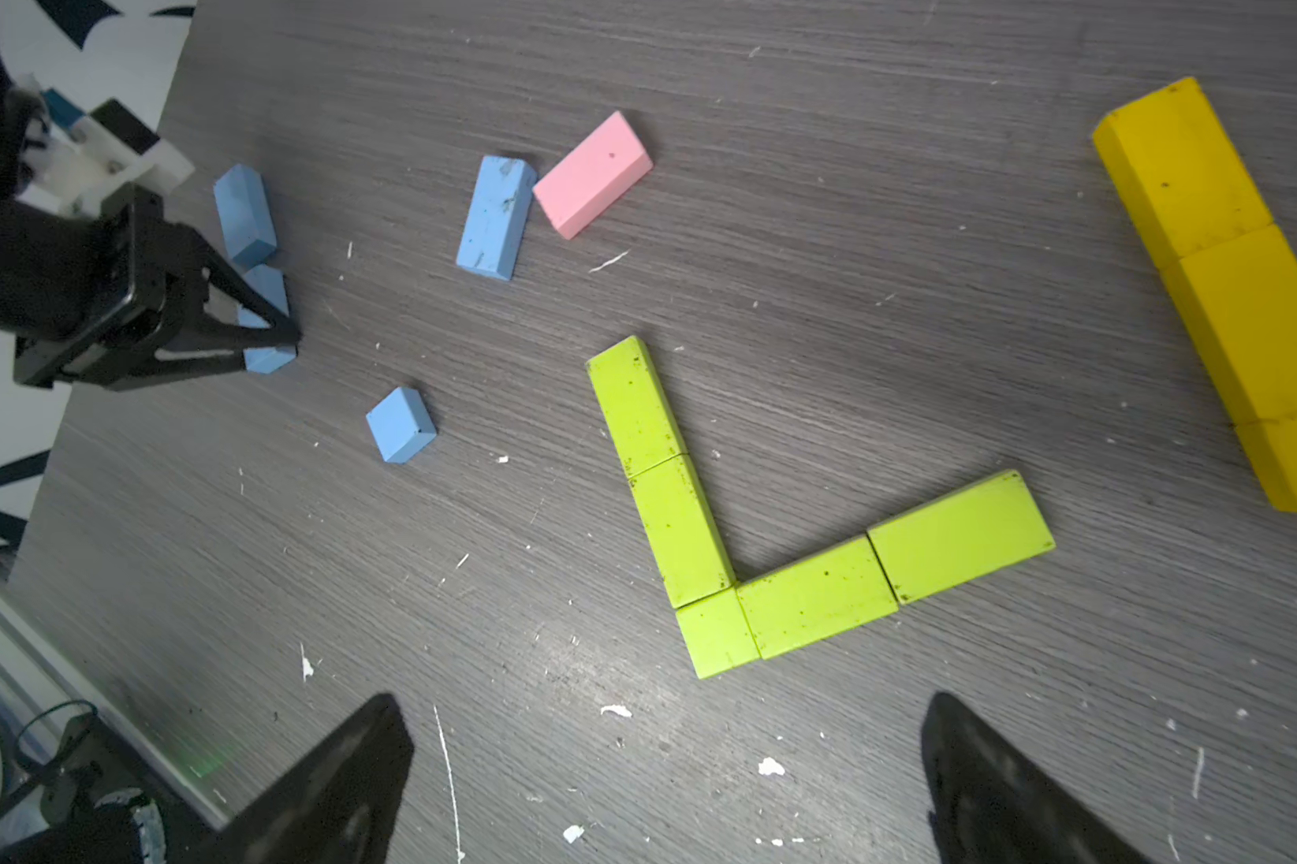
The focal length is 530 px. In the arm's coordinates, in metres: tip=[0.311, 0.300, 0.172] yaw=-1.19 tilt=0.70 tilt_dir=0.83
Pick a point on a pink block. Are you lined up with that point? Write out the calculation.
Pink block: pixel (606, 163)
Where the gripper would land if lowered straight down: (790, 596)
Gap right in the picture ≈ -0.088 m
Gap up in the picture ≈ 0.198 m
Picture right, in the arm's axes = (cos(yaw), sin(yaw)) = (cos(-1.19), sin(-1.19)) = (0.372, -0.928)
Picture up, in the arm's axes = (-sin(yaw), cos(yaw)) = (0.928, 0.372)
Move = gap right · picture right + gap up · picture up = -0.088 · (0.372, -0.928) + 0.198 · (0.928, 0.372) = (0.151, 0.155) m
Target = tip + move = (0.311, 0.300) + (0.151, 0.155) = (0.462, 0.455) m
Length of the move = √(0.151² + 0.155²) = 0.216 m
Lined up (within 0.02 m)? 0.216 ≥ 0.02, so no
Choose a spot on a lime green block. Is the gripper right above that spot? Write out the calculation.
Lime green block: pixel (974, 531)
Where the gripper would land if lowered straight down: (790, 596)
Gap right in the picture ≈ 0.071 m
Gap up in the picture ≈ 0.027 m
Picture right, in the arm's axes = (cos(yaw), sin(yaw)) = (cos(-1.19), sin(-1.19)) = (0.372, -0.928)
Picture up, in the arm's axes = (-sin(yaw), cos(yaw)) = (0.928, 0.372)
Move = gap right · picture right + gap up · picture up = 0.071 · (0.372, -0.928) + 0.027 · (0.928, 0.372) = (0.051, -0.056) m
Target = tip + move = (0.311, 0.300) + (0.051, -0.056) = (0.362, 0.244) m
Length of the move = √(0.051² + (-0.056)²) = 0.076 m
Lined up (within 0.02 m)? 0.076 ≥ 0.02, so no
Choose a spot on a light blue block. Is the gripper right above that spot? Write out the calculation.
Light blue block: pixel (501, 196)
Where the gripper would land if lowered straight down: (790, 596)
Gap right in the picture ≈ -0.151 m
Gap up in the picture ≈ 0.192 m
Picture right, in the arm's axes = (cos(yaw), sin(yaw)) = (cos(-1.19), sin(-1.19)) = (0.372, -0.928)
Picture up, in the arm's axes = (-sin(yaw), cos(yaw)) = (0.928, 0.372)
Move = gap right · picture right + gap up · picture up = -0.151 · (0.372, -0.928) + 0.192 · (0.928, 0.372) = (0.122, 0.212) m
Target = tip + move = (0.311, 0.300) + (0.122, 0.212) = (0.433, 0.512) m
Length of the move = √(0.122² + 0.212²) = 0.245 m
Lined up (within 0.02 m)? 0.245 ≥ 0.02, so no
